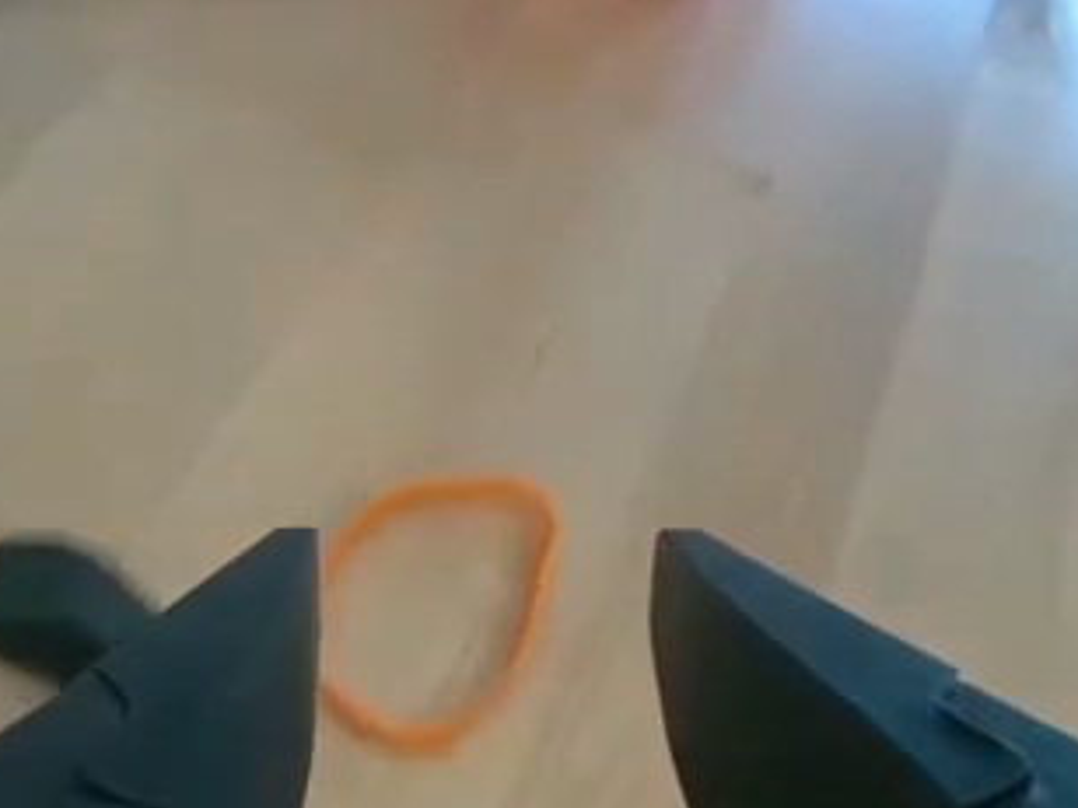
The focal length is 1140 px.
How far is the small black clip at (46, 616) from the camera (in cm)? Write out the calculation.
Real size ≈ 2.6 cm
Edge pixels: (15, 665), (88, 555)
Size in the image = √((88 - 15)² + (665 - 555)²) = 132 px
Depth = focal length × real size / size in the image = 1140 × 2.6 / 132 = 22.5 cm
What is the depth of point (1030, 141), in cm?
35.2
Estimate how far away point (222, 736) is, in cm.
6.7
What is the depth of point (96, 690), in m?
0.071
